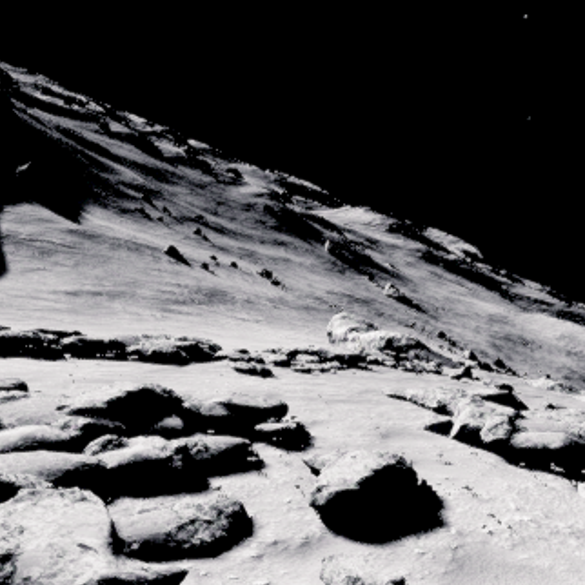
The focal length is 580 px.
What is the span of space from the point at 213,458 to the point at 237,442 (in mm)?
417

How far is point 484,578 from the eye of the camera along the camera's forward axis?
3.62 meters

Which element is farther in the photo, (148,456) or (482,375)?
(482,375)

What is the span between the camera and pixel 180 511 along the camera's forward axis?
14.4ft

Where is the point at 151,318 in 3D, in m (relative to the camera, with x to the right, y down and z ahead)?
(-8.95, 1.99, 38.39)

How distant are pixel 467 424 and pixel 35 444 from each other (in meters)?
5.20

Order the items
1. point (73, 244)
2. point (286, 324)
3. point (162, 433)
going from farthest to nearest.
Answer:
point (73, 244) > point (286, 324) > point (162, 433)

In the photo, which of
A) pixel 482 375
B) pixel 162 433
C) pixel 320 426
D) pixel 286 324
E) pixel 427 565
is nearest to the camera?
pixel 427 565

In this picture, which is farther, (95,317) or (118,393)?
(95,317)

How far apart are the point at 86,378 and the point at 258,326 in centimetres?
3413

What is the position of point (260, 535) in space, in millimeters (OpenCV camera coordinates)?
(-239, 1900, 4354)

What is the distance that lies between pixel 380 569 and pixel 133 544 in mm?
1724

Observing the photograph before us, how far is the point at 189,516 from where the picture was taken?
4286mm

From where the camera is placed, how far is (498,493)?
5407mm

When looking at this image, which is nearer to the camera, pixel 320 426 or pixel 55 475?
pixel 55 475

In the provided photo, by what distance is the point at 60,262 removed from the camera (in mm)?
49391

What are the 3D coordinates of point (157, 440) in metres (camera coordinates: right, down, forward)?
(-1.41, 1.60, 6.14)

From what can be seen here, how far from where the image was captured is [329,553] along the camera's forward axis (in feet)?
13.2

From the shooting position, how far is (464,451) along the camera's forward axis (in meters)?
7.08

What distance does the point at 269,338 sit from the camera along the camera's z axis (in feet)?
129

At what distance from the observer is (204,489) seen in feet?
17.7

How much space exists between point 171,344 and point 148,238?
62622 millimetres

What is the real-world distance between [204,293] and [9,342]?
39.4 meters
